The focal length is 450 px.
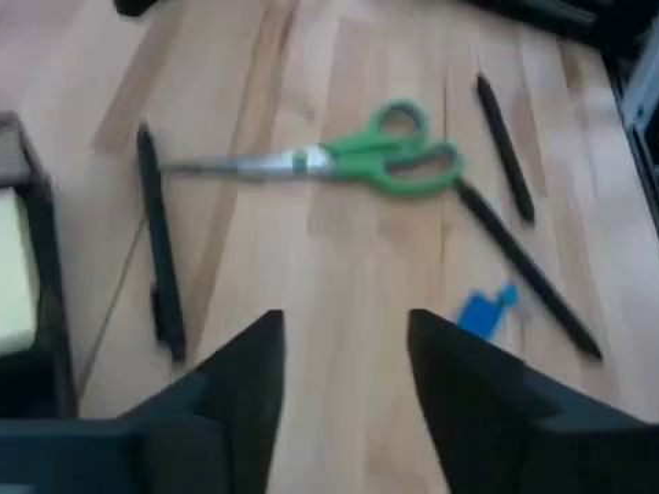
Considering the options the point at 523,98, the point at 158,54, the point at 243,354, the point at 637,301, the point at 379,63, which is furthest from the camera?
the point at 523,98

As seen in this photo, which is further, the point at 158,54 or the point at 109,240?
the point at 158,54

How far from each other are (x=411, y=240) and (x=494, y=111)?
153 millimetres

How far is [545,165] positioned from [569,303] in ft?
0.390

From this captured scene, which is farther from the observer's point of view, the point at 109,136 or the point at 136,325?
the point at 109,136

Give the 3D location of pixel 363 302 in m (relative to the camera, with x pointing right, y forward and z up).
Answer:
(0.018, 0.251, -0.031)

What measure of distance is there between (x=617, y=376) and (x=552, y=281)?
6.7 cm

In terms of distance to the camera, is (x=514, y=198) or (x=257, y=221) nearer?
(x=257, y=221)

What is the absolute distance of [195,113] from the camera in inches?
10.97

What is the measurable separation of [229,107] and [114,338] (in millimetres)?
164

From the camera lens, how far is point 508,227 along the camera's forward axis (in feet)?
1.024

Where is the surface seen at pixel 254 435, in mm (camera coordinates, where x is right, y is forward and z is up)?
(-12, 71, -31)

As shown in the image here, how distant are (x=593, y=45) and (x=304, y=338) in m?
0.443

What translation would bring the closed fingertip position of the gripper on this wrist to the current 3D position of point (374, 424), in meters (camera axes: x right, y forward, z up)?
(0.017, 0.111, -0.068)

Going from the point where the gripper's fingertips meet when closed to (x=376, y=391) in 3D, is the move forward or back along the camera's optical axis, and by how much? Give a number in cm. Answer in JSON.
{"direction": "forward", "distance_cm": 11.9}

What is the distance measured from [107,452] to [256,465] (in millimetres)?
44

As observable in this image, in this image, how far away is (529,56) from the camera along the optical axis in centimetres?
42.4

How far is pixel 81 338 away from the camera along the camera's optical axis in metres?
0.198

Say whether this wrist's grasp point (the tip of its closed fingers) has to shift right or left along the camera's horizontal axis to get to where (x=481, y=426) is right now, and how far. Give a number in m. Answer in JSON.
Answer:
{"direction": "right", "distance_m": 0.019}

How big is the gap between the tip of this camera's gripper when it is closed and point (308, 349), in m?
0.124

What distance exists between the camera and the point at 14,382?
0.179m

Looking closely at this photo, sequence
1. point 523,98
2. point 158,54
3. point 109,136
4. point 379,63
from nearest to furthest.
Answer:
point 109,136, point 158,54, point 379,63, point 523,98

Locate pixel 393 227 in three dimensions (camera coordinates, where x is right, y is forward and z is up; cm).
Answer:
(4.0, 28.3, 1.3)

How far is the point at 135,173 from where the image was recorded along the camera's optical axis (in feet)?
0.806

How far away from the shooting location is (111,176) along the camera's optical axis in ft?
0.790

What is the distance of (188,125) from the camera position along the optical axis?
272 millimetres

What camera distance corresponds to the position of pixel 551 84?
16.27 inches
